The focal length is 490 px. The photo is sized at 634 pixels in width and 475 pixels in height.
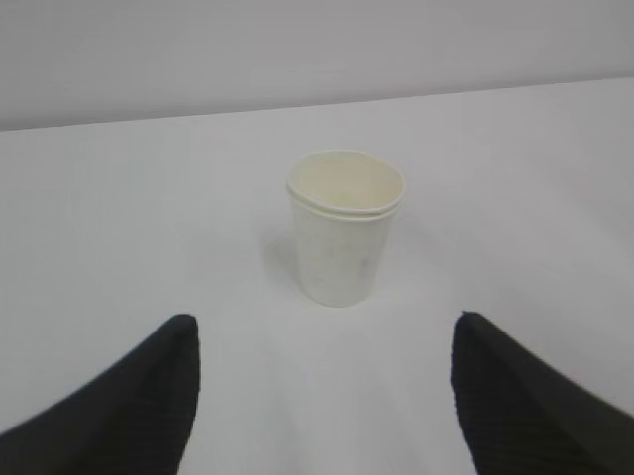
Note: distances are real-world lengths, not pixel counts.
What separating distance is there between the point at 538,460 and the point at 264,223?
33.7 cm

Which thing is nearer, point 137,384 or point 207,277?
point 137,384

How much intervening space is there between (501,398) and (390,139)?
0.453 meters

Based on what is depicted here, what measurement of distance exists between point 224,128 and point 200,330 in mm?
281

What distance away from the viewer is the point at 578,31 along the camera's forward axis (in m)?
0.652

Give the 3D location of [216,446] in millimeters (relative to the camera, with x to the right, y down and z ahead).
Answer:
(-52, 117, 254)

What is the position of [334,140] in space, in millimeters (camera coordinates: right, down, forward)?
(18, -87, 520)

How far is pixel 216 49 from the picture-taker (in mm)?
539

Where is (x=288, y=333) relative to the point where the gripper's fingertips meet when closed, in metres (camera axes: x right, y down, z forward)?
(-0.021, 0.041, 0.193)

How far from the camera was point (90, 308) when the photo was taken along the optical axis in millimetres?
324

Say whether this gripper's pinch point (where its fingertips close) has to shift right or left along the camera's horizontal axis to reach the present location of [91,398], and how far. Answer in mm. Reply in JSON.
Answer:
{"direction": "left", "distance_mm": 39}

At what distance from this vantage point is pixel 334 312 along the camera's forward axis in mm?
329

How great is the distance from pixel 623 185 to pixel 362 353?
332 millimetres

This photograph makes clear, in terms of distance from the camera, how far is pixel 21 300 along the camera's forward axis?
1.078 ft

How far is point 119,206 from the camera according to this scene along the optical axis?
41.5 cm

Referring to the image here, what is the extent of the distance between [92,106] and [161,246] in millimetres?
259

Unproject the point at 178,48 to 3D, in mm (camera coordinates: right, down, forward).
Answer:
(-149, -186, 527)

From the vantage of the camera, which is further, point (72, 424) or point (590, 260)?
point (590, 260)

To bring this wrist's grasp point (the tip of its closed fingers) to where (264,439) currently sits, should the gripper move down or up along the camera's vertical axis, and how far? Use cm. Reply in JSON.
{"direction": "down", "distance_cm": 8.3}

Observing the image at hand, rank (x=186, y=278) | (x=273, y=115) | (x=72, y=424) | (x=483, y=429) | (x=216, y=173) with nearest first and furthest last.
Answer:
(x=72, y=424) < (x=483, y=429) < (x=186, y=278) < (x=216, y=173) < (x=273, y=115)

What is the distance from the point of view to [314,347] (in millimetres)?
306

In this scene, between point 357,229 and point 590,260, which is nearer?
point 357,229

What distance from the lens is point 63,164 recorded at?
464mm

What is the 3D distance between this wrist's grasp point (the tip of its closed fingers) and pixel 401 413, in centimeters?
17.5

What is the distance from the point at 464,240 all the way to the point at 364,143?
0.172 m

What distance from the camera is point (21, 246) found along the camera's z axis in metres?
0.370

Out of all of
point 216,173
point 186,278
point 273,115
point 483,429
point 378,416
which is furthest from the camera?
point 273,115
